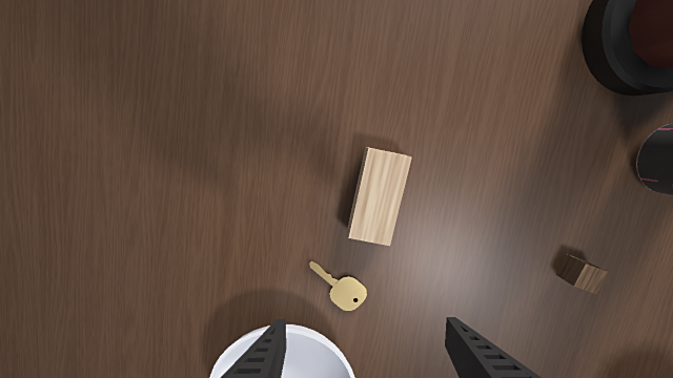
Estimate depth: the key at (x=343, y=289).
About 24.9cm

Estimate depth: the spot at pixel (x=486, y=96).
About 22.7cm

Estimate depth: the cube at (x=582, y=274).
About 23.1cm

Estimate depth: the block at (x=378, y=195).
About 21.7cm

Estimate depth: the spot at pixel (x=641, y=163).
About 22.8cm

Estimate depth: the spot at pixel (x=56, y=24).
About 21.5cm

